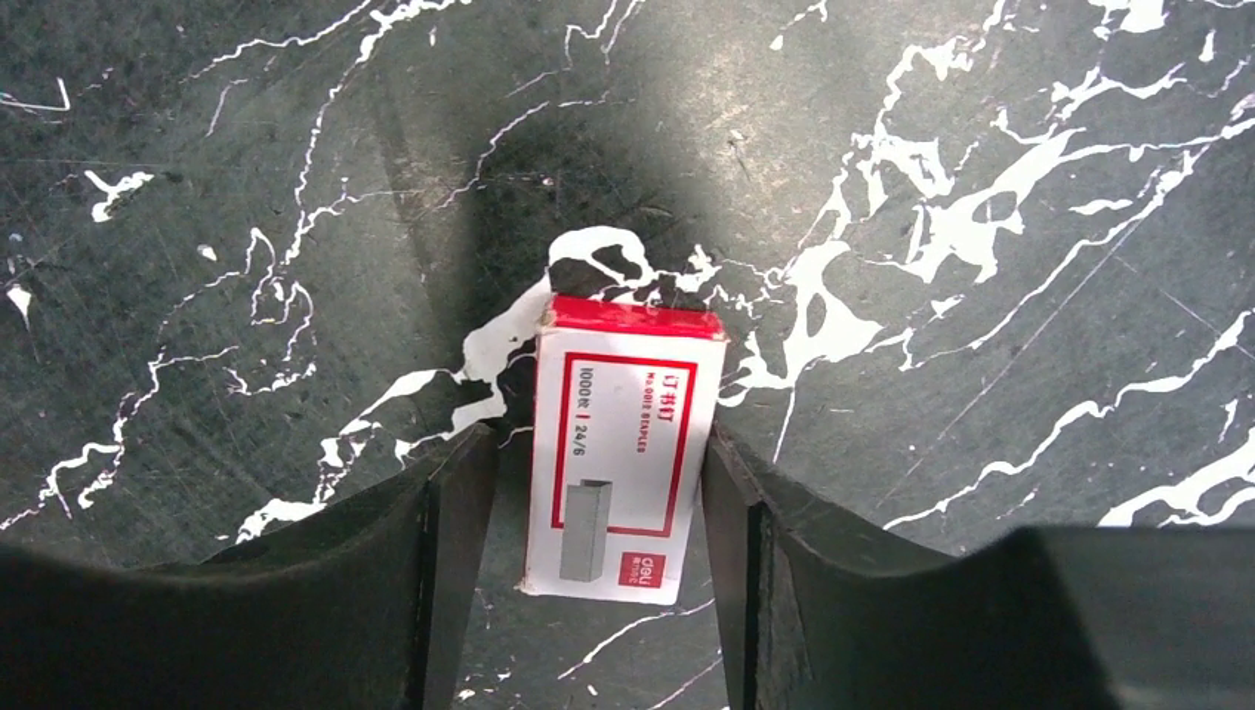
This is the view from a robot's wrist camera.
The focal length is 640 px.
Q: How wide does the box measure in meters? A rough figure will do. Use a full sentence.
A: The breadth of the box is about 0.04 m.
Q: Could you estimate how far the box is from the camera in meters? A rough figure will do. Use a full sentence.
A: The box sits 0.13 m from the camera.
